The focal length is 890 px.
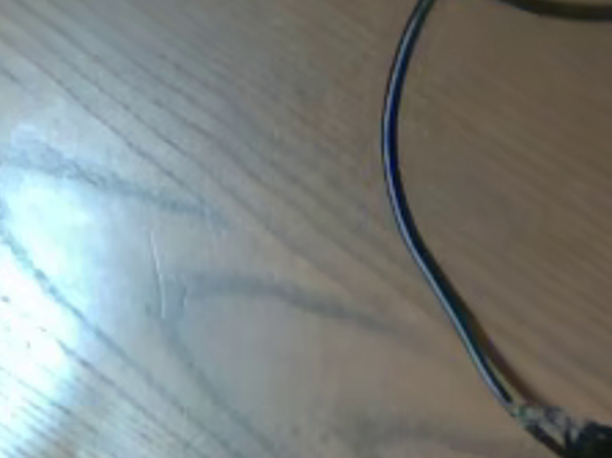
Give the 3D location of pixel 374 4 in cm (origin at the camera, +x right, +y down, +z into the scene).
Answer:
(2.3, -8.3, 33.9)

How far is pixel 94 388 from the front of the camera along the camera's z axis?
1.251 feet

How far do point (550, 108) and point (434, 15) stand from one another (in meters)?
0.053

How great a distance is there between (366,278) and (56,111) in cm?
14.0

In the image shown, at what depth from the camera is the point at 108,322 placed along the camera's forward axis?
14.69 inches

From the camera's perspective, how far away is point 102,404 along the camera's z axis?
38.3cm

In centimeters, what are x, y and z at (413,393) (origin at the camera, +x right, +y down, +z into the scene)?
(4.0, 6.6, 37.9)

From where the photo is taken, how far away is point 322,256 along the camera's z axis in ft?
1.196

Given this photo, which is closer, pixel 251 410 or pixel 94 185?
pixel 94 185

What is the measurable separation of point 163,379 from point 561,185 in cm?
17.3

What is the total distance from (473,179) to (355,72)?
0.195 feet

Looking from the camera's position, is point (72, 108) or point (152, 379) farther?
point (152, 379)

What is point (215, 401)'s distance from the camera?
15.03 inches

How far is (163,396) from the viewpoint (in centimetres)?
38.2

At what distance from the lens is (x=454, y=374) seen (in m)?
0.377

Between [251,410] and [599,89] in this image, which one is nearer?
[599,89]

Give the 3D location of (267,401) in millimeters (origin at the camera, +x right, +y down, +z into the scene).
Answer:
(-18, 72, 381)

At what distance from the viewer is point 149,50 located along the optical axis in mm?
343

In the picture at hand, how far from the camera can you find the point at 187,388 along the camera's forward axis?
381 mm

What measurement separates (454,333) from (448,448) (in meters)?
0.049

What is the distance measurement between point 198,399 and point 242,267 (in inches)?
2.44
